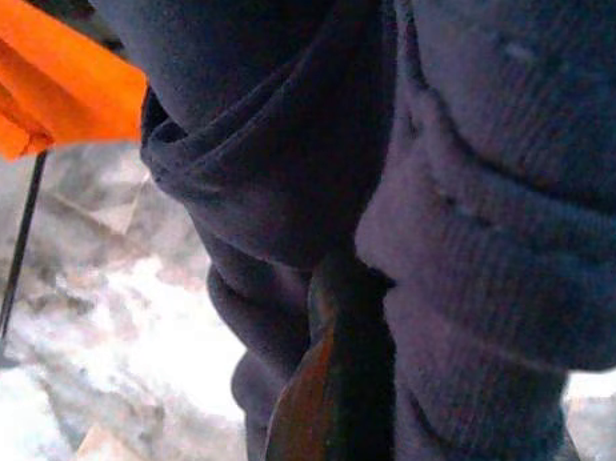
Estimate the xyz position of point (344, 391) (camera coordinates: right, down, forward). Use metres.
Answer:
(0.004, 0.018, 0.061)

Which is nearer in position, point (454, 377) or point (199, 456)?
point (454, 377)

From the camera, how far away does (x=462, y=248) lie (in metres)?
0.06

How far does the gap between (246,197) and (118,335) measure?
904 mm

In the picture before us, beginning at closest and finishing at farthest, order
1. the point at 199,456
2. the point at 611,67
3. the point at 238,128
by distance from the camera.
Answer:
the point at 611,67 → the point at 238,128 → the point at 199,456

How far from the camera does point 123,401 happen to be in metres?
0.88

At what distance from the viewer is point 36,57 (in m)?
0.60

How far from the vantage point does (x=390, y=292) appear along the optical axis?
60 mm

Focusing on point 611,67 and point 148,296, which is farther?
point 148,296

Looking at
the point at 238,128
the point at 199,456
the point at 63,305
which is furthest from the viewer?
the point at 63,305

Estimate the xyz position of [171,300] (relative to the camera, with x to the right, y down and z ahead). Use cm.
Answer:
(-22.2, 11.6, 90.5)

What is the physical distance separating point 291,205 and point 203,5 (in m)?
0.03

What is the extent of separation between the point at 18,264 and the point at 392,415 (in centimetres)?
113.5

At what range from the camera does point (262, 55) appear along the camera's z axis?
8.2 cm

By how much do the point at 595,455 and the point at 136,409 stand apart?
2.175 ft

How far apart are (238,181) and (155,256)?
898mm

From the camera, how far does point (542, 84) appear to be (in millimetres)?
51

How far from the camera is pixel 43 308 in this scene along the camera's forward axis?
39.48 inches

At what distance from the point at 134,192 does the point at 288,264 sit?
97.6 centimetres

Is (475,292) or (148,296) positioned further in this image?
(148,296)

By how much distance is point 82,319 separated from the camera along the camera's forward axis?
96.2 cm

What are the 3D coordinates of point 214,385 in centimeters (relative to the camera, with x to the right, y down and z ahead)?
(-14.1, 23.6, 82.5)

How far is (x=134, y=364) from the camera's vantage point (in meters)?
0.89
